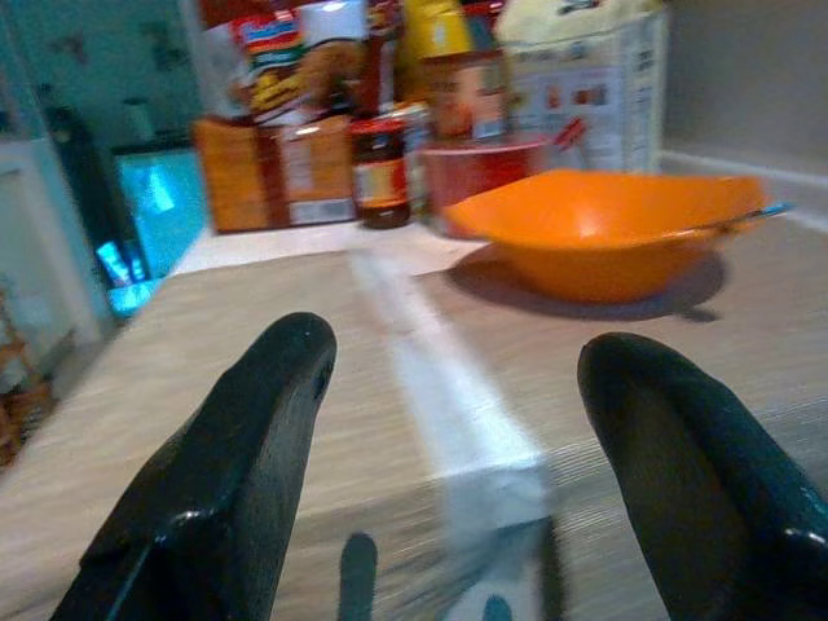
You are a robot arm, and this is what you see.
Estimate the camera's range to the bowl at (644, 238).

25.9cm

Estimate the camera's range to the dark jar.

53.3cm

How wide is the dark jar, so I know how far to open the claw?

5.2cm

How long does the dark jar measure from end to end?

10.7cm

